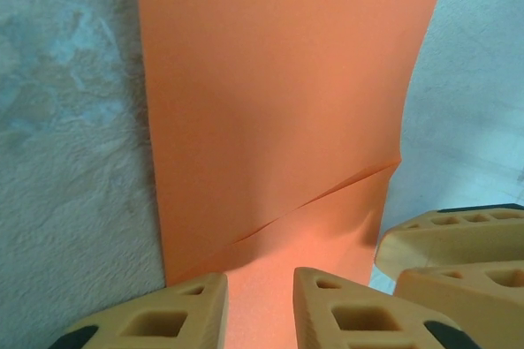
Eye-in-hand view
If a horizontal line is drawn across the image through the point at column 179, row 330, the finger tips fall above it.
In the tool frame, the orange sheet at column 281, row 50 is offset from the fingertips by 0 inches right, 2 inches up and 0 inches forward.
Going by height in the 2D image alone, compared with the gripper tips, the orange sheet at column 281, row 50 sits higher.
